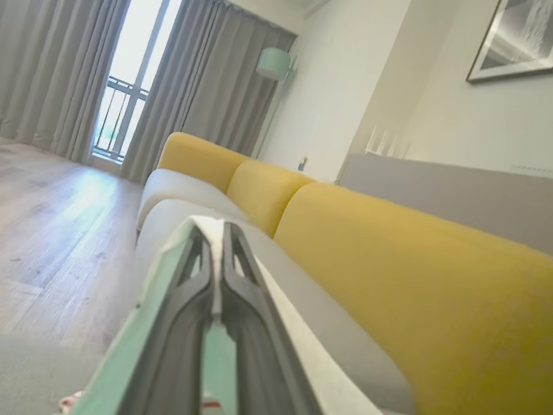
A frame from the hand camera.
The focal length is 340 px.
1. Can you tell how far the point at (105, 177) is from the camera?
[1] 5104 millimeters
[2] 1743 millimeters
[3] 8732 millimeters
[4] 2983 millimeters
4
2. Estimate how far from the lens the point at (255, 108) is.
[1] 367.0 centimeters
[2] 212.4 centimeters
1
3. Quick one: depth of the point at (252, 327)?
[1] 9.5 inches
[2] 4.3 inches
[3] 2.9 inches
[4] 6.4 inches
3
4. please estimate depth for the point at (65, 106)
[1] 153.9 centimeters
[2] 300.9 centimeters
2
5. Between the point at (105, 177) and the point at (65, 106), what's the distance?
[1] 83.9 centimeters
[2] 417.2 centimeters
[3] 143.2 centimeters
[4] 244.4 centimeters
1
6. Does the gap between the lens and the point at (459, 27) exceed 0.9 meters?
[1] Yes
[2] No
1
